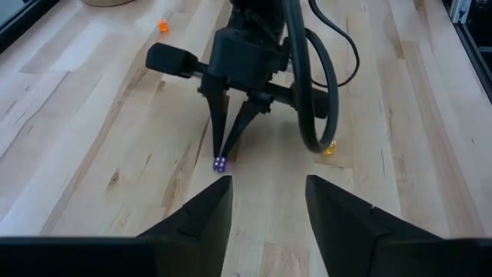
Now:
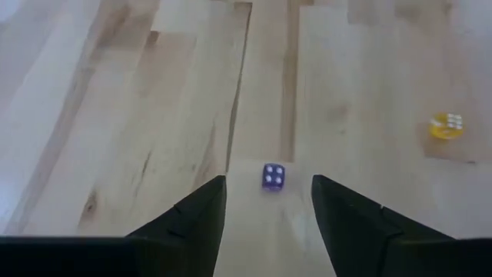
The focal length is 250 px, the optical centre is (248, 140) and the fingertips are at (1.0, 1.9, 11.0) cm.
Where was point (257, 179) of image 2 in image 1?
[211, 166]
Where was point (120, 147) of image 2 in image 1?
[135, 147]
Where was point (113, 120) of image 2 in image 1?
[132, 132]
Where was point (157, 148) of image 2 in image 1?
[157, 149]
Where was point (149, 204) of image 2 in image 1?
[148, 180]
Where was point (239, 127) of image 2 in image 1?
[205, 141]
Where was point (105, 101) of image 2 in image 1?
[129, 121]
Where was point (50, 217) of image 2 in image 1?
[90, 183]
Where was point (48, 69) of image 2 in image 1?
[96, 100]
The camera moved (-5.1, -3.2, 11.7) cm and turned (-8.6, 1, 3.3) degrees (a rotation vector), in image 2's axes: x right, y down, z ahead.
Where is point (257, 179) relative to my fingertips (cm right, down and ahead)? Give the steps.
In image 1: (211, 166)
Lens distortion: small
Corrected for the turn = (211, 166) rotated by (8.6, -1, -3.3) degrees = (207, 131)
Parallax in x = 207 - 257 = -50 px
Pixels from centre = 207 - 248 = -41 px
Depth = (focal length * move right - pixels from centre * move ahead) / parallax = (250 * (-5.1) - (-41) * 11.7) / (-50) = (-1275 - (-479.7)) / (-50) = -795.3 / (-50) = 15.9 cm
Right of the camera = (x - centre x) * depth / focal length = (257 - 248) * 15.9 / 250 = 0.6 cm
Down from the camera = (y - centre y) * depth / focal length = (179 - 140) * 15.9 / 250 = 2.5 cm
From the fingertips = (right, down, depth) - fingertips = (0.6, 2.5, 15.9) - (1.0, 1.9, 11.0) = (-0.4, 0.6, 4.9) cm
Between the fingers? no
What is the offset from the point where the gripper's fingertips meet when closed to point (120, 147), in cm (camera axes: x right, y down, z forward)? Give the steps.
In image 1: (135, 147)
Lens distortion: small
Corrected for the turn = (135, 147) rotated by (8.6, -1, -3.3) degrees = (129, 116)
Parallax in y = 116 - 147 = -31 px
Pixels from centre = 116 - 140 = -24 px
Depth = (focal length * move down - pixels from centre * move ahead) / parallax = (250 * (-3.2) - (-24) * 11.7) / (-31) = (-800 - (-280.8)) / (-31) = -519.2 / (-31) = 16.7 cm
Right of the camera = (x - centre x) * depth / focal length = (120 - 248) * 16.7 / 250 = -8.6 cm
Down from the camera = (y - centre y) * depth / focal length = (147 - 140) * 16.7 / 250 = 0.5 cm
From the fingertips = (right, down, depth) - fingertips = (-8.6, 0.5, 16.7) - (1.0, 1.9, 11.0) = (-9.6, -1.4, 5.7) cm
Between the fingers? no
